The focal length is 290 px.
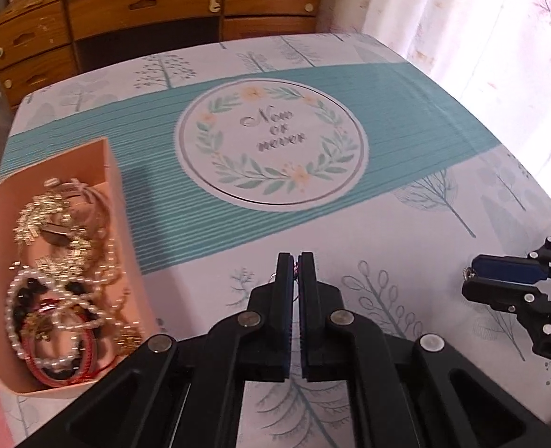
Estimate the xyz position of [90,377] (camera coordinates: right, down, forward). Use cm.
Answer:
(-12.5, 10.8, 14.7)

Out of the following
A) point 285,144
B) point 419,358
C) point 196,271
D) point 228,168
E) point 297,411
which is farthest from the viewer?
point 285,144

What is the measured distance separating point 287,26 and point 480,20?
0.680m

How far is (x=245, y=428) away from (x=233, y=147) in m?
0.241

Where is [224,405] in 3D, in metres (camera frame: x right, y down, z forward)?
(-0.011, 0.039, 0.053)

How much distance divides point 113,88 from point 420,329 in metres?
0.435

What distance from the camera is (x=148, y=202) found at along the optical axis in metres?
0.232

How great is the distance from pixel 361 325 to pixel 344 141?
255 millimetres

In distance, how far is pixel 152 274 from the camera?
0.201 m

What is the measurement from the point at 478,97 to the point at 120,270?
24.69 inches

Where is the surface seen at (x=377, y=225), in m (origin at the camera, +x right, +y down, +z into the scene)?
(0.089, 0.003, 0.243)

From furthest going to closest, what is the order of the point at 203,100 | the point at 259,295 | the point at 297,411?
1. the point at 203,100
2. the point at 297,411
3. the point at 259,295

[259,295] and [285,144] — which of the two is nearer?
[259,295]

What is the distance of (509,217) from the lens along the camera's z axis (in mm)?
262

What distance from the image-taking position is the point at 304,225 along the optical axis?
9.32 inches

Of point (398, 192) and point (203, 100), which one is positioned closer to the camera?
point (398, 192)

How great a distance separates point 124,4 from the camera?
0.587 meters

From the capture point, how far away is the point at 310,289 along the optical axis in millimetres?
100

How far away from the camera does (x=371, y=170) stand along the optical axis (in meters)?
0.278

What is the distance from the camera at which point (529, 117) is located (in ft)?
1.141

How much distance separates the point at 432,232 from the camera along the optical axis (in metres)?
0.243

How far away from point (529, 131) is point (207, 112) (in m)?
0.544
